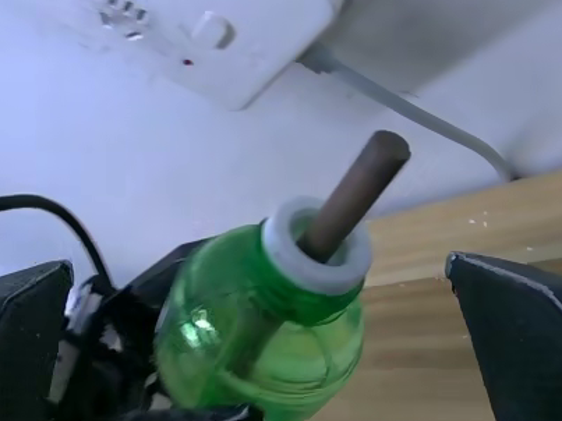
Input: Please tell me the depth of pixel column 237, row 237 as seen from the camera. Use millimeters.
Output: approximately 127 mm
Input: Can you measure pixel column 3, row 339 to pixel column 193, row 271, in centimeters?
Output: approximately 6.6 cm
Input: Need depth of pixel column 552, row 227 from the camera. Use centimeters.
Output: approximately 32.2 cm
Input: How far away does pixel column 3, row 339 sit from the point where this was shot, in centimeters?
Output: approximately 6.8 cm
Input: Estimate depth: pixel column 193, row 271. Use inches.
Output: approximately 5.2 in
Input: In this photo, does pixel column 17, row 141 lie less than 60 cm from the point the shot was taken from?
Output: yes
